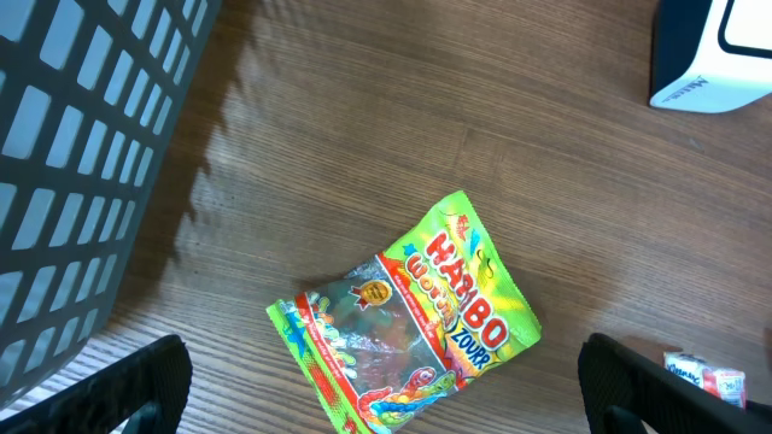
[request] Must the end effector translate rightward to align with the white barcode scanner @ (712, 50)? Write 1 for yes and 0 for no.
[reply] 1
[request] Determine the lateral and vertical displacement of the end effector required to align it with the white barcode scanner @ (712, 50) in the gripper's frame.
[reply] right by 9.9 in; up by 2.2 in
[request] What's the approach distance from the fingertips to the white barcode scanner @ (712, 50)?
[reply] 10.0 in
